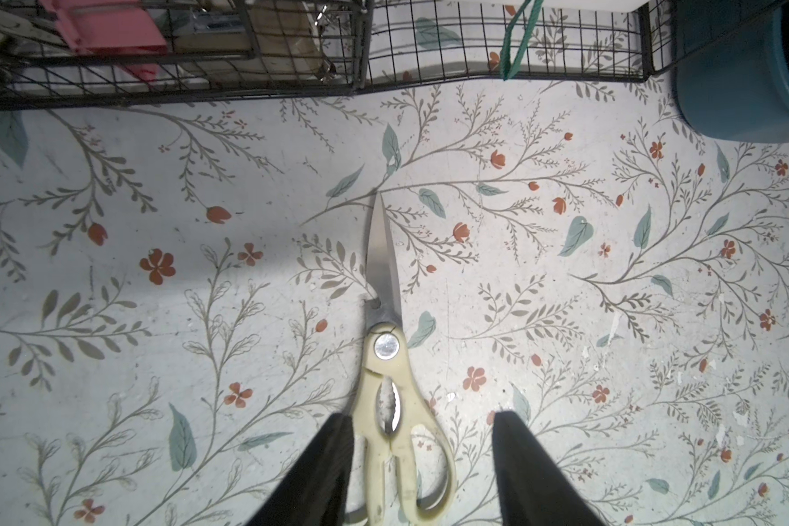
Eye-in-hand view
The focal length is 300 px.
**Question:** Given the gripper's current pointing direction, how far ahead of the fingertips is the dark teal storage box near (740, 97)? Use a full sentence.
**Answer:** The remaining forward travel before the fingers are even with the dark teal storage box near (740, 97) is 16.1 cm.

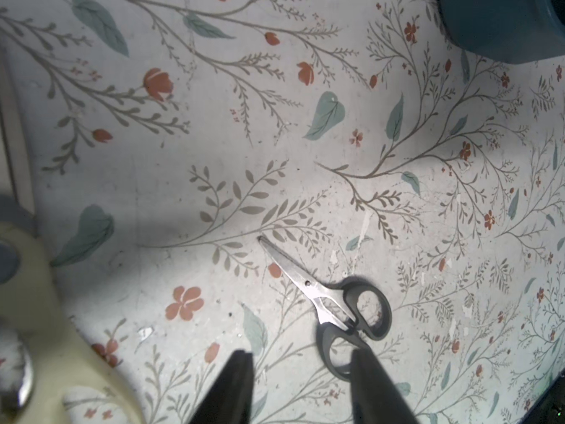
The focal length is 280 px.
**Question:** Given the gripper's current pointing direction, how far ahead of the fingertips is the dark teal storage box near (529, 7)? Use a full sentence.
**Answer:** The remaining forward travel before the fingers are even with the dark teal storage box near (529, 7) is 13.4 cm.

